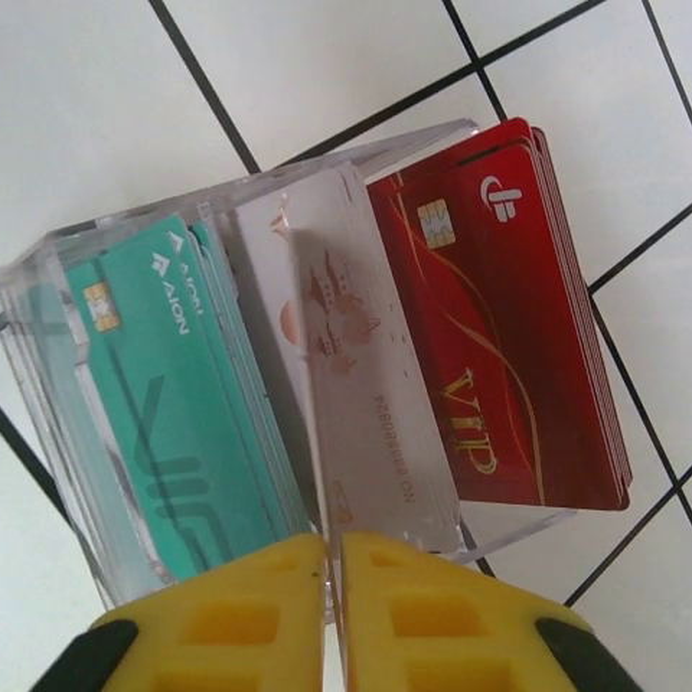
To get my fingers lined up with the whitish card near (359, 388), which way and how far do I move sideways in metres? Answer: Right by 0.006m
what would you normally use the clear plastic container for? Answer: it's normally used for holding and sorting small things like cards.
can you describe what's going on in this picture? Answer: a clear plastic holder sits on a white tiled surface with dark lines, with stacks of teal, whitish and red cards in it. the yellow fingers of a gripper reach in from the bottom edge, and a thin upright edge runs up from between them in front of the pale cards.
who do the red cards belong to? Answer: i can't tell who owns them from the photo.
What is the forward (approach-axis) distance from the jaw tips to the whitish card near (359, 388) in metres? Answer: About 0.042m
